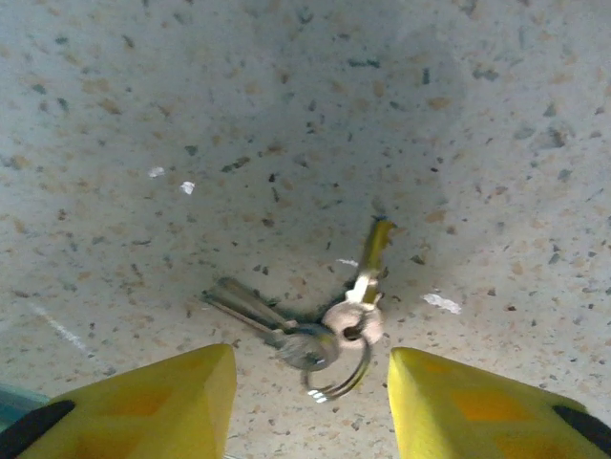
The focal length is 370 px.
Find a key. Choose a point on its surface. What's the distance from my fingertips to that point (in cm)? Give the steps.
Where the fingertips would meet: pixel (310, 365), depth ≈ 9.3 cm
Key: pixel (308, 346), depth ≈ 10.7 cm
Forward = object depth - fingertip depth = 10.7 - 9.3 = 1.4 cm
Right of the fingertips ≈ 0.0 cm
Down from the fingertips ≈ 0.0 cm
Straight-line distance = √(forward² + right² + down²) = √(1.4² + 0.0² + 0.0²) = 1.4 cm
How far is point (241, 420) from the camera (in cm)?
12.6
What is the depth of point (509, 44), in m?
0.071
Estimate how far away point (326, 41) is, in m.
0.072
